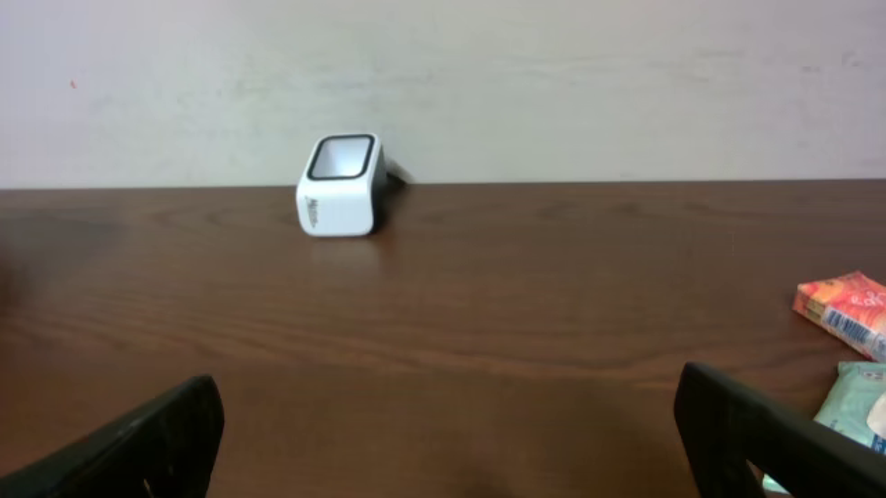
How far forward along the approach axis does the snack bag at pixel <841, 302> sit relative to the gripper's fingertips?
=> Along the gripper's pointing direction, the snack bag at pixel <841, 302> lies ahead of the fingertips by 21.2 centimeters.
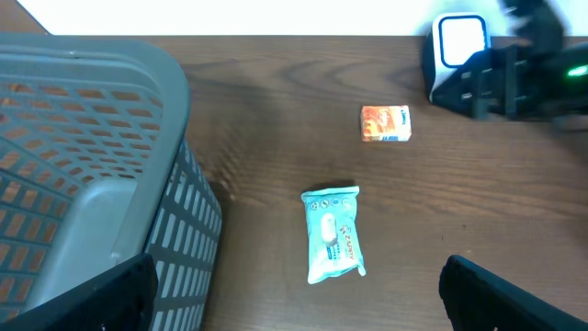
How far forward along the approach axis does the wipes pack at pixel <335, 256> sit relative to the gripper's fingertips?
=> Along the gripper's pointing direction, the wipes pack at pixel <335, 256> lies ahead of the fingertips by 22.9 centimeters.
